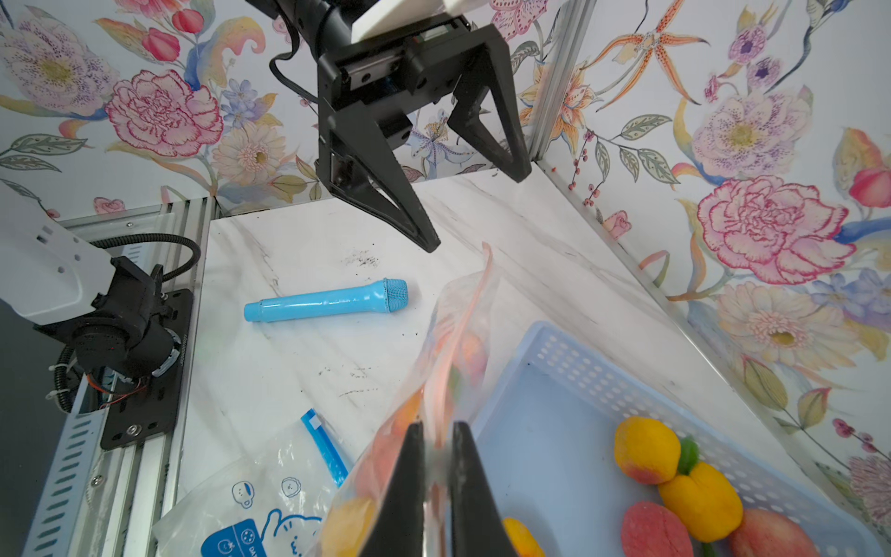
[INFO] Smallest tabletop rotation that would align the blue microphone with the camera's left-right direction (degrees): 7 degrees
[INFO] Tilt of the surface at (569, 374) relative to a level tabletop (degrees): 84 degrees
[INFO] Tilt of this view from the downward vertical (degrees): 38 degrees
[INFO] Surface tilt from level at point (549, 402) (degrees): 2 degrees
